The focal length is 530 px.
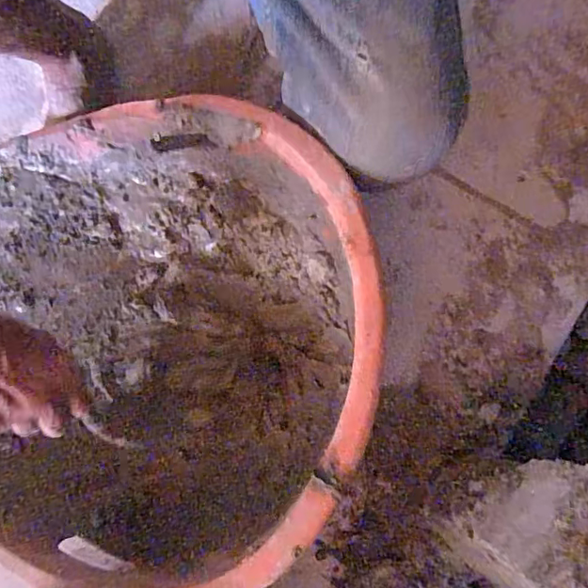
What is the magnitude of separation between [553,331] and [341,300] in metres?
0.268

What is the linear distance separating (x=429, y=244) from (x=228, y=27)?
36.4cm

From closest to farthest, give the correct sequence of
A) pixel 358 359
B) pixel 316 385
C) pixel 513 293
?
pixel 358 359 → pixel 316 385 → pixel 513 293

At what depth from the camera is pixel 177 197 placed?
0.558 meters

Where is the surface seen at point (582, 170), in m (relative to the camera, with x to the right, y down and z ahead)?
(0.338, -0.145, 0.627)

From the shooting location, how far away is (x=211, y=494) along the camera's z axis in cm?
50.5

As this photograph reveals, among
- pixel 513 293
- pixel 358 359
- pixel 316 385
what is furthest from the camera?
pixel 513 293

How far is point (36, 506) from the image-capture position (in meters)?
0.492

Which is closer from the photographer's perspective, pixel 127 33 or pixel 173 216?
pixel 173 216

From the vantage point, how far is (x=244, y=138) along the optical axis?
0.464 metres

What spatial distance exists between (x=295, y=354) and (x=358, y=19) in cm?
30.6

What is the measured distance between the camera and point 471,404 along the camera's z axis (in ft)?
1.822

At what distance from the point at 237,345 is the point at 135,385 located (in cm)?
11.3

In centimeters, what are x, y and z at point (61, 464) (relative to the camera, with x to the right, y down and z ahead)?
(-22.8, 16.7, 51.2)

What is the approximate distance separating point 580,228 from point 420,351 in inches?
9.42

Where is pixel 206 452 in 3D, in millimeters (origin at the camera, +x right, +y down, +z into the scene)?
(-87, 157, 521)

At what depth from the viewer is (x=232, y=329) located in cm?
55.5

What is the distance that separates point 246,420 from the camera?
1.738ft

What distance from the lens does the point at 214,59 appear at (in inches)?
25.88

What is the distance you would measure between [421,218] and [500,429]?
0.799ft

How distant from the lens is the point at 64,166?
22.01 inches
